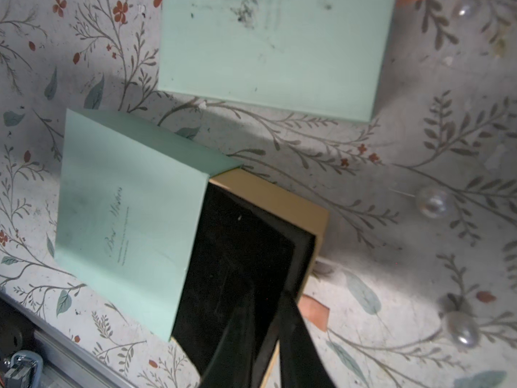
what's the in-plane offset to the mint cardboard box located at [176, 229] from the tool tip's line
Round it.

4 cm to the left, 1 cm up

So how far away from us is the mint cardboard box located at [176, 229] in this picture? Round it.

11 cm

